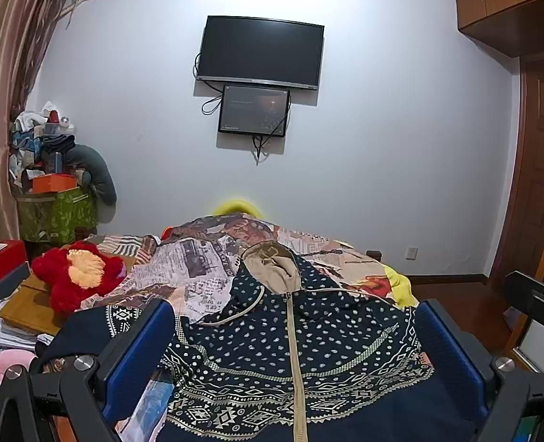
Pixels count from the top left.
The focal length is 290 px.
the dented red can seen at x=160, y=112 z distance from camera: not in this picture
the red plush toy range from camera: 0.64 m
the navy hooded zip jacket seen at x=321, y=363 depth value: 0.47 m
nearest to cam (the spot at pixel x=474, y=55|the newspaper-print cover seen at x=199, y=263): the newspaper-print cover seen at x=199, y=263
